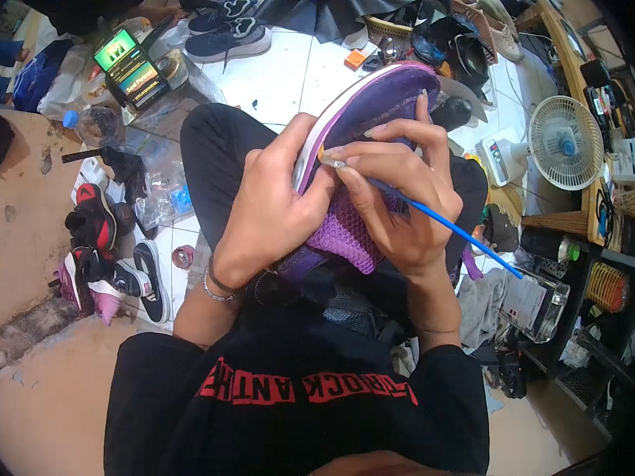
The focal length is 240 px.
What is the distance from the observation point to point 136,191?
517 mm

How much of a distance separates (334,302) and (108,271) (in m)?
0.675

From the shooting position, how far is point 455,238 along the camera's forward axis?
1.362 feet

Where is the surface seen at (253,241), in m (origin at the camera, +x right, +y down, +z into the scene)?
(-0.048, 0.002, 0.179)

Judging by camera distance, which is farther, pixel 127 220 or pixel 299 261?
pixel 127 220

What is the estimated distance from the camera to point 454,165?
1.354ft

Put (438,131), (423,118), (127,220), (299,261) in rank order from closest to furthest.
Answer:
(438,131) < (423,118) < (299,261) < (127,220)

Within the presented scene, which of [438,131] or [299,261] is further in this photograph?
[299,261]

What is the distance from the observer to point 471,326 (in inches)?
22.57

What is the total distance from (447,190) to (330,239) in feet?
0.335

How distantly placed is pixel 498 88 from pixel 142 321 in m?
1.391

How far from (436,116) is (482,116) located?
115 mm

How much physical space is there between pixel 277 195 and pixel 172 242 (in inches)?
22.15

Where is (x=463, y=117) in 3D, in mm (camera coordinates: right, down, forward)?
(314, -249, 397)

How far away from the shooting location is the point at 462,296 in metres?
0.589

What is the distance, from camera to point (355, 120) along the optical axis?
166mm

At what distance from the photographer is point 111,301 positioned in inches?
17.85

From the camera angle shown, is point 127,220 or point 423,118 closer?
point 423,118

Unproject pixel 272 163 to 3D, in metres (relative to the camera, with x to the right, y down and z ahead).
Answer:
(-0.032, -0.053, 0.167)

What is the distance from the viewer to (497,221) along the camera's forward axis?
1.627 ft

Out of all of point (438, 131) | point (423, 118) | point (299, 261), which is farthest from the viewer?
point (299, 261)

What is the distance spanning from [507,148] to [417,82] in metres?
0.572

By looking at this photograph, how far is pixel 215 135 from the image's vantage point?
34.7cm
